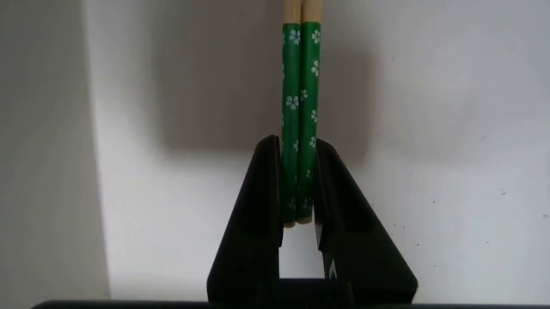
I want to know how far the point at (532,57) is from the camera.
Answer:
About 12.6 centimeters
I want to know how far the point at (456,53) is from the camera.
Answer:
About 12.5 centimeters
I want to know how far the point at (528,266) is from the camera.
Answer:
About 16.3 centimeters
I want to know how far the point at (196,161) is from the camera.
Answer:
About 13.9 centimeters
